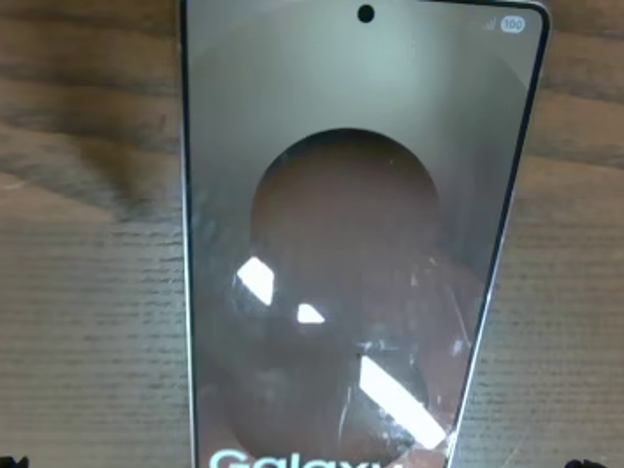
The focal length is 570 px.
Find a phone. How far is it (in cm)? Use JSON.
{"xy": [362, 85], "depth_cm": 12.1}
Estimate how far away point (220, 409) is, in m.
0.16
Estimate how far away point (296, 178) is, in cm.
13.1
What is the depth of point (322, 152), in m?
0.13
